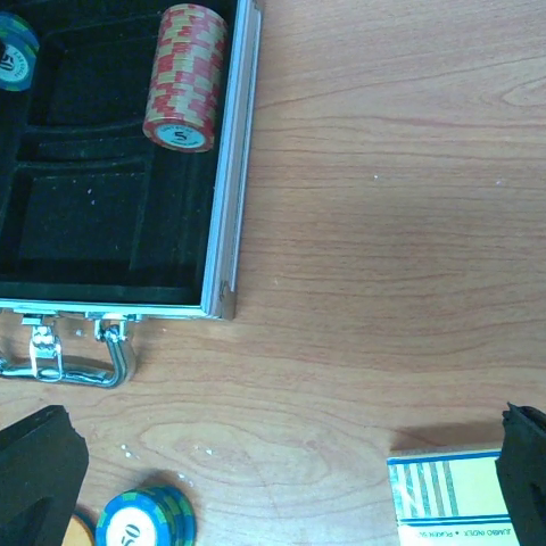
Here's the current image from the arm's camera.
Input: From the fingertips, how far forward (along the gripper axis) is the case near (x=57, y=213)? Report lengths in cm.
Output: 19.3 cm.
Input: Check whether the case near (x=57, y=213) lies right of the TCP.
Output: Nope.
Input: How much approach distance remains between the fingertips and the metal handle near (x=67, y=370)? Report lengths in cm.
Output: 12.5 cm.
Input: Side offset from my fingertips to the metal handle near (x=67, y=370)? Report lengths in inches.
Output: Left: 4.9 in.
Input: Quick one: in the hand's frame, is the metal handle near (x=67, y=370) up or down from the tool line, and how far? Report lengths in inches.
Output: Down: 3.3 in.
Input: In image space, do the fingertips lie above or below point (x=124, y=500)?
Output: Above.
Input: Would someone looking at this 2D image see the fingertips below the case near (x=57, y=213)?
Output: Yep.
